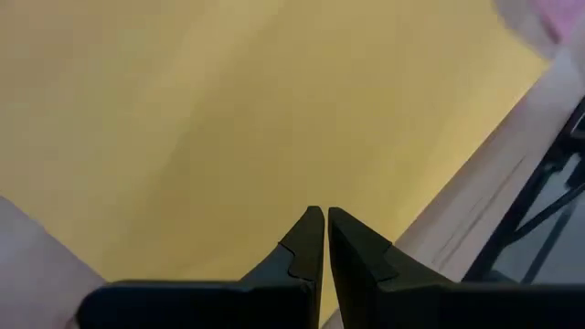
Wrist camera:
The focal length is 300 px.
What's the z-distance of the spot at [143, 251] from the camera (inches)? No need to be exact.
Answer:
Approximately 6 in.
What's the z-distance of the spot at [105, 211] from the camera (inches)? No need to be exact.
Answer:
Approximately 6 in.
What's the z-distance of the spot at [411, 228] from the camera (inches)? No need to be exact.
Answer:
Approximately 9 in.
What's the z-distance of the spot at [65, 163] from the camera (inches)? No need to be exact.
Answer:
Approximately 6 in.
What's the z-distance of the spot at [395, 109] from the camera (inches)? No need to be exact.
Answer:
Approximately 8 in.
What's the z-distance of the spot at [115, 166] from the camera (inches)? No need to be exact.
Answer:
Approximately 6 in.
